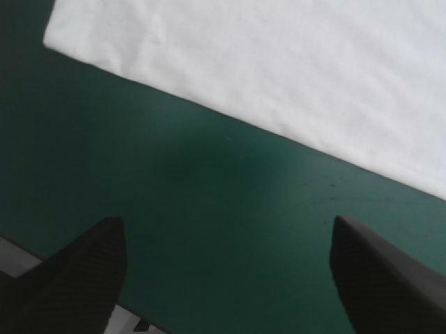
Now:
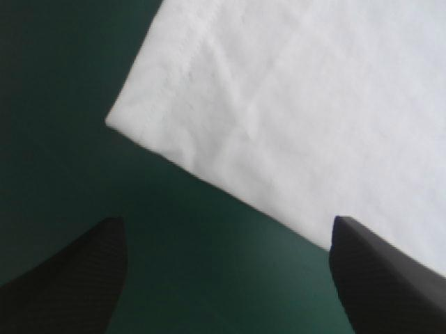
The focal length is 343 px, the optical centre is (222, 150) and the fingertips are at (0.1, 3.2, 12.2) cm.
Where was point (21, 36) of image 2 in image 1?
out of view
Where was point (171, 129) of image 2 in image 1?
[97, 44]
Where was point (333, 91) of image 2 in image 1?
out of view
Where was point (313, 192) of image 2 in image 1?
[219, 75]
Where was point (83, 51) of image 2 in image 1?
out of view
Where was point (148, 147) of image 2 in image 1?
[81, 59]
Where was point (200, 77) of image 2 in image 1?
[111, 0]
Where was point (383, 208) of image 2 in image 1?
[278, 79]
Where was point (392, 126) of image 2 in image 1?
[271, 10]
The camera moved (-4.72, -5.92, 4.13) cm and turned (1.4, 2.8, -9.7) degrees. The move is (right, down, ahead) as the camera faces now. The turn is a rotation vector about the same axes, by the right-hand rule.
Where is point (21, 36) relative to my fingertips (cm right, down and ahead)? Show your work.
Match in image 1: out of view, so can't triangulate
Depth by eye ≈ 14.8 cm
Right of the camera ≈ -8.5 cm
Down from the camera ≈ -4.9 cm
From the fingertips = (right, down, depth) - fingertips = (-8.5, -4.9, 14.8) - (0.1, 3.2, 12.2) = (-8.6, -8.1, 2.6) cm
Would closing now pinch that exact spot? no
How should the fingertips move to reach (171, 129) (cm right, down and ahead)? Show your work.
Match in image 1: (97, 44)
Lens distortion: small
Without the rotation = (97, 44) rotated by (-1.4, -2.8, 9.7) degrees = (98, 30)
Disparity in y = 30 - 129 = -99 px
Pixels from centre = 30 - 150 = -120 px
Depth = (focal length · move down - pixels from centre · move ahead) / disparity = (343 · (-5.92) - (-120) · 4.13) / (-99) = (-2030.56 - (-495.6)) / (-99) = -1534.96 / (-99) = 15.5 cm
Right of the camera = (x - centre x) · depth / focal length = (171 - 222) · 15.5 / 343 = -2.3 cm
Down from the camera = (y - centre y) · depth / focal length = (129 - 150) · 15.5 / 343 = -0.9 cm
From the fingertips = (right, down, depth) - fingertips = (-2.3, -0.9, 15.5) - (0.1, 3.2, 12.2) = (-2.4, -4.1, 3.3) cm
Would closing now pinch that exact spot? no
